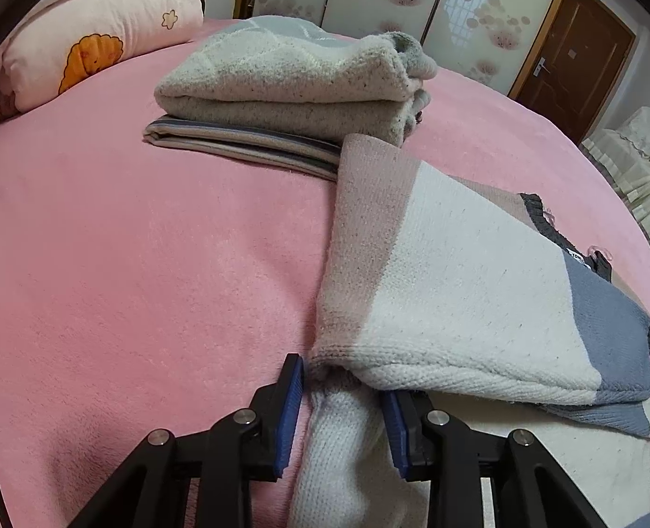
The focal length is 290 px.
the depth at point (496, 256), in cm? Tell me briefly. In this image, the depth of point (496, 256) is roughly 15.3 cm.
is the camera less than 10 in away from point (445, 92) No
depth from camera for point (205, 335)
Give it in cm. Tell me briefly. From the lens, point (205, 335) is about 11.4 cm away.
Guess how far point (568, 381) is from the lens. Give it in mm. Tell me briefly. The z-distance from the camera to point (568, 381) is 95 mm.
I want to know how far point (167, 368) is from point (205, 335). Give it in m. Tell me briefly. Between point (167, 368) and point (205, 335), the distance is 0.022 m.
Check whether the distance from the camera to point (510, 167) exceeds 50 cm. No
